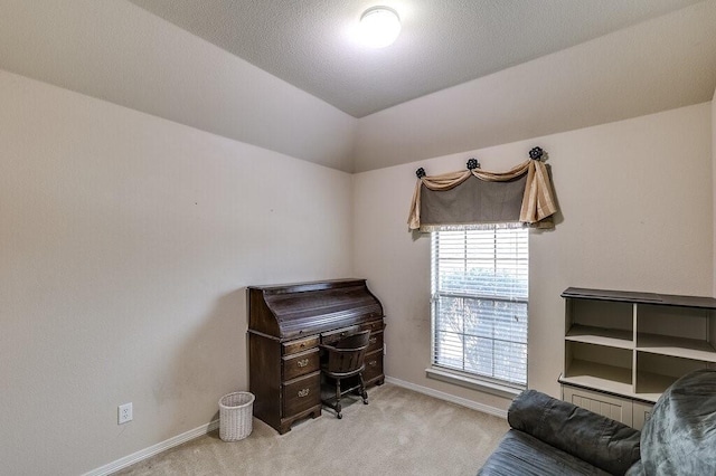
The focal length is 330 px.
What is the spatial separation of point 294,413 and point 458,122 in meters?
2.84

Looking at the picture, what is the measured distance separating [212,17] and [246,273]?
1.96 meters

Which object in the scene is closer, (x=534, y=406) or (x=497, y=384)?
(x=534, y=406)

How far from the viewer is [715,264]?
209 cm

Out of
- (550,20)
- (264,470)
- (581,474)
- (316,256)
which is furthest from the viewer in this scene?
(316,256)

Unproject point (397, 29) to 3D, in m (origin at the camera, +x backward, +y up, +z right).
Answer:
(-1.84, 1.17, 0.22)

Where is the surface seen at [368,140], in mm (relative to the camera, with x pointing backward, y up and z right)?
(-3490, 1036, 112)

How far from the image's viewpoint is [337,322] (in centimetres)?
310

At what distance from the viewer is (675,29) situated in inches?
72.6

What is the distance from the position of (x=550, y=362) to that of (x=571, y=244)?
3.25ft

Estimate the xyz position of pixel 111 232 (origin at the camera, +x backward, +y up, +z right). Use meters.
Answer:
(-2.25, 0.03, -1.68)

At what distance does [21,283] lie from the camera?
75.6 inches

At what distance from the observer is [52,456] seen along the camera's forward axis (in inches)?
78.6

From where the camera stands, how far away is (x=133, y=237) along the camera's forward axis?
2.35 meters

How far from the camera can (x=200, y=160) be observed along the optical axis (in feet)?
8.91

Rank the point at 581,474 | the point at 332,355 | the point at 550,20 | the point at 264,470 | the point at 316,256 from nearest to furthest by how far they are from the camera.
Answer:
1. the point at 581,474
2. the point at 550,20
3. the point at 264,470
4. the point at 332,355
5. the point at 316,256

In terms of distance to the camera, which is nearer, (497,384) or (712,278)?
(712,278)

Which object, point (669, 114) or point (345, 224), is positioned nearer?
point (669, 114)

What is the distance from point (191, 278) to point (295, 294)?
882 mm

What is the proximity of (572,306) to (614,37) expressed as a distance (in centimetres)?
181

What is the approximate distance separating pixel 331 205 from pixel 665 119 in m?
2.93

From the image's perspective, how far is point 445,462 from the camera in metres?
2.28

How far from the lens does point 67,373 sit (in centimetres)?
206
